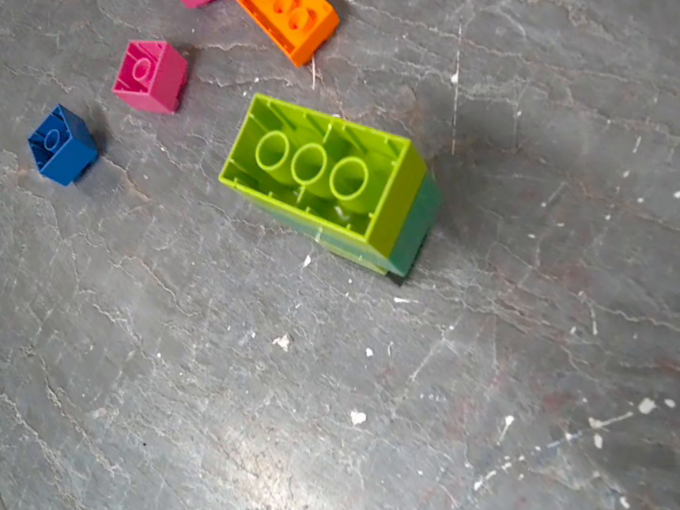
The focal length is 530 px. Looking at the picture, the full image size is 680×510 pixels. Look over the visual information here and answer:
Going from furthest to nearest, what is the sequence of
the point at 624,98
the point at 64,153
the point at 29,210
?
the point at 29,210
the point at 64,153
the point at 624,98

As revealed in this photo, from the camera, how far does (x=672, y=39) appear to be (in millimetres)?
221

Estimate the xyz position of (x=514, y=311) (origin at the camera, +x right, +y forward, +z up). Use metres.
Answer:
(0.072, 0.216, -0.023)

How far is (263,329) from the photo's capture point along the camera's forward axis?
10.42 inches

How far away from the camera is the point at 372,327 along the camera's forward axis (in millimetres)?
240

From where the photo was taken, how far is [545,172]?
22.7 centimetres

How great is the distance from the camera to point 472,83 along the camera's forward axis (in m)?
0.26

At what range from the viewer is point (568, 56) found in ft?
0.78

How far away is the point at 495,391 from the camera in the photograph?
0.21 meters

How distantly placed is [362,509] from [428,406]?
1.98 inches

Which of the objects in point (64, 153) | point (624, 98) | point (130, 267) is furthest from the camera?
point (64, 153)

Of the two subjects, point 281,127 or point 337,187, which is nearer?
point 337,187

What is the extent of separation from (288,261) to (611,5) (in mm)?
178

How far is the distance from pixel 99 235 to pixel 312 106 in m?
0.15

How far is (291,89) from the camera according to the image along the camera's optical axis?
0.988 feet

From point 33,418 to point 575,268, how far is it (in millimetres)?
310

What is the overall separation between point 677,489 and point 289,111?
182mm

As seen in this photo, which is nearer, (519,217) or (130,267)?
(519,217)

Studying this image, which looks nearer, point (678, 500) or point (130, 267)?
point (678, 500)

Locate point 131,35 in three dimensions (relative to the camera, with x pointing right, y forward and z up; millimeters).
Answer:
(-137, 375, 133)

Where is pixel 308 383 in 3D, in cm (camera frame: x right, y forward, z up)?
(-1.5, 24.5, -5.7)

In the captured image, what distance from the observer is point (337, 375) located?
0.24 metres

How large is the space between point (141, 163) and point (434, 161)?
18.6cm
